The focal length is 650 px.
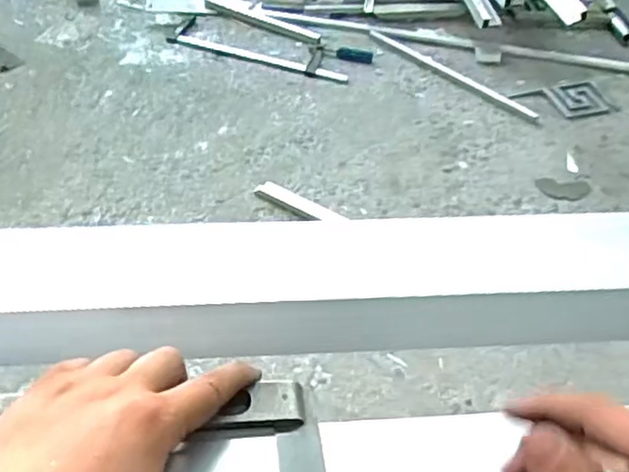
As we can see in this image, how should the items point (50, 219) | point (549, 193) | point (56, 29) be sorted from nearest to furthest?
1. point (50, 219)
2. point (549, 193)
3. point (56, 29)

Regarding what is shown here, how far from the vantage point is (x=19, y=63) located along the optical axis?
159.3cm

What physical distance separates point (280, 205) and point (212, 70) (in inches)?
20.39

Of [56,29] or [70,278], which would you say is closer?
[70,278]

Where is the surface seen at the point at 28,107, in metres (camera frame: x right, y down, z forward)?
(-0.664, -0.300, 1.468)

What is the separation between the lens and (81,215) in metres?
1.24

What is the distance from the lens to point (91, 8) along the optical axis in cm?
183.9

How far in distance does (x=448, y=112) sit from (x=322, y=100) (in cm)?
30.9

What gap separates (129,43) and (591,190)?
1.19 meters

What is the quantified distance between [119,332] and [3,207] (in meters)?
0.35

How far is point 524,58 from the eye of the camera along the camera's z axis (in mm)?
1811

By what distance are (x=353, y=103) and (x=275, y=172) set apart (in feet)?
1.10

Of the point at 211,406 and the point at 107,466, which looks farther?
the point at 211,406

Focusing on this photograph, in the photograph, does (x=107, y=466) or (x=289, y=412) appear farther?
(x=289, y=412)

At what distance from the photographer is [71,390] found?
1.039 feet

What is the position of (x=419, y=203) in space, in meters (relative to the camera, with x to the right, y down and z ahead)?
(0.212, -0.067, 1.360)

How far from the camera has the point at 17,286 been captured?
43.00 inches

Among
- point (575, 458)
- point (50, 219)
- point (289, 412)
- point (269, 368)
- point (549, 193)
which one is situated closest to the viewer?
point (575, 458)

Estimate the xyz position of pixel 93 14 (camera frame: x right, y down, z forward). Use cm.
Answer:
(-62.9, -63.1, 181.3)

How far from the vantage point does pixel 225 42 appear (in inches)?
69.39

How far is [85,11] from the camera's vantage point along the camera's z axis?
1.82 meters

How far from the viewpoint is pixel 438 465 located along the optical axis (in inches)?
12.93

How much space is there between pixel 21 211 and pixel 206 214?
0.36 metres
